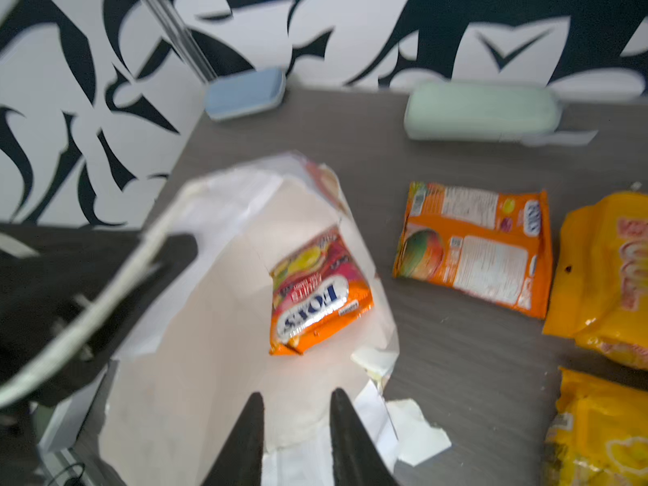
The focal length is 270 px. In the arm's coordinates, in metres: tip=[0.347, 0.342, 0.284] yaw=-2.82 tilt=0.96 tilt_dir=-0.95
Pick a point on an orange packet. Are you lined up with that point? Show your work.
Orange packet: at (474, 252)
Going straight down, the gripper lands at: (383, 384)
Offset right in the picture ≈ 0.119 m
Offset up in the picture ≈ 0.126 m
Picture right, in the arm's axes = (cos(yaw), sin(yaw)) = (cos(-2.82), sin(-2.82)) = (-0.949, -0.316)
Picture up, in the arm's axes = (-sin(yaw), cos(yaw)) = (0.316, -0.949)
Move = offset right × picture right + offset up × picture up = 0.119 × (-0.949, -0.316) + 0.126 × (0.316, -0.949) = (-0.073, -0.157) m
New position = tip + move = (0.347, 0.342) + (-0.073, -0.157) = (0.274, 0.185) m
Distance to move = √((-0.073)² + (-0.157)²) = 0.173 m
Lined up (within 0.02 m)? 0.173 ≥ 0.02, so no
